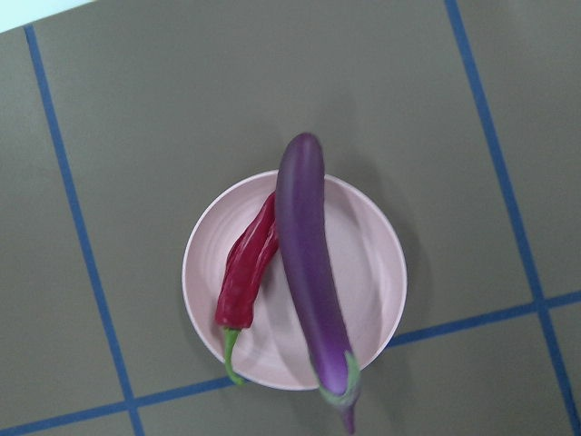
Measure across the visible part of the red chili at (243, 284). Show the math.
True size ≈ 14.9 cm
Opposite edges: (224, 359), (266, 199)
Size in the image = √((266 − 224)² + (359 − 199)²) = 165 px
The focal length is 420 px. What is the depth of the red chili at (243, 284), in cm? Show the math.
Depth = focal length × true size / size in the image = 420 × 14.9 / 165 = 37.9 cm
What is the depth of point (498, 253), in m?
0.384
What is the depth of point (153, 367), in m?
0.418
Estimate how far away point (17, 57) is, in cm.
42.9
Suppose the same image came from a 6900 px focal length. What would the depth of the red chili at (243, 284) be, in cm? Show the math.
Depth = focal length × true size / size in the image = 6900 × 14.9 / 165 = 623.1 cm
